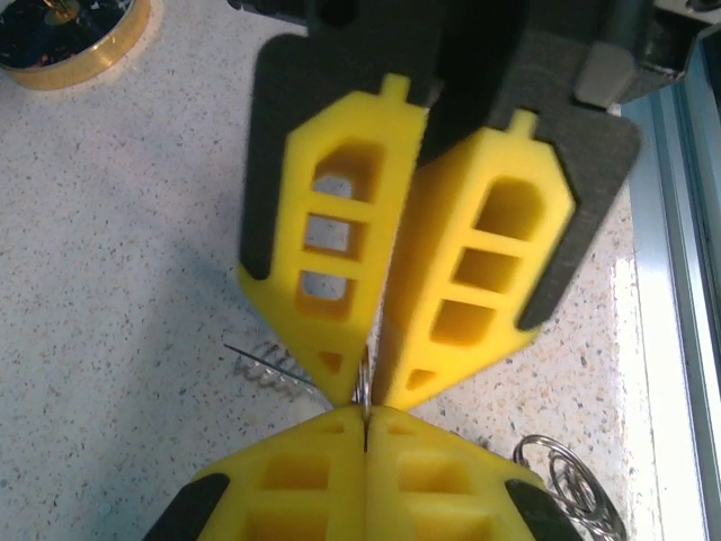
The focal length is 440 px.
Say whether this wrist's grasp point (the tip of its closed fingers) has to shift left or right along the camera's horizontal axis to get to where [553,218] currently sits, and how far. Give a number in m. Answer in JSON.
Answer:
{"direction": "right", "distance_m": 0.031}

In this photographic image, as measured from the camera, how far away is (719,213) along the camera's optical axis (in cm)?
24.9

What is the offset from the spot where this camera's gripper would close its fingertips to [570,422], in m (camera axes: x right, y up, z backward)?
(0.105, -0.042, -0.126)

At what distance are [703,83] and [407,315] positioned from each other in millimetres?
320

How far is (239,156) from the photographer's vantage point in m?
0.329

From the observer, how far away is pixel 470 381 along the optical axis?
0.773 feet

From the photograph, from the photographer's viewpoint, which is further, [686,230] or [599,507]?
[686,230]

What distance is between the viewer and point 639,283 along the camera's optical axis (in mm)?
244

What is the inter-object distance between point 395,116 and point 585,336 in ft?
0.696

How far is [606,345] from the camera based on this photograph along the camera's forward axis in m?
0.231

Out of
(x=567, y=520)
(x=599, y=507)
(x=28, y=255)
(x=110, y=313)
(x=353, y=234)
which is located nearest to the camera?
(x=567, y=520)

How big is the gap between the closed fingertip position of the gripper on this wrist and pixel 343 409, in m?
0.011

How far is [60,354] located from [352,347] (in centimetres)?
28.6

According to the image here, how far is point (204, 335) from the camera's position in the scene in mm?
274

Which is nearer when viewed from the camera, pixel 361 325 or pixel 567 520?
pixel 567 520

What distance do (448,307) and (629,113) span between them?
282mm

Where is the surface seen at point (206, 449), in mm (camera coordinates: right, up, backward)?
(-87, -101, -245)

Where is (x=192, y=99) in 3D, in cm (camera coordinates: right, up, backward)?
(-14.1, 14.2, -36.4)

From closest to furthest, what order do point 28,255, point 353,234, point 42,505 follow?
point 353,234 → point 42,505 → point 28,255

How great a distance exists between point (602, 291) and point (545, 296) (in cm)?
19.2

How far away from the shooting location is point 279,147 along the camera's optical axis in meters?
0.068

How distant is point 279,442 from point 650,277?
0.247m

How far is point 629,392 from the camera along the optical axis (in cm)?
22.0

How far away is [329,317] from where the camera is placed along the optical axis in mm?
83

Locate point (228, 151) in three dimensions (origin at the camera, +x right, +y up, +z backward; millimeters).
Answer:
(-101, 90, -334)

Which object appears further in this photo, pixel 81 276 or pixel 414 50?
pixel 81 276

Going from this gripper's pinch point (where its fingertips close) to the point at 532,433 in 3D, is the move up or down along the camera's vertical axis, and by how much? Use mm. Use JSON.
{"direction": "down", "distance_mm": 48}
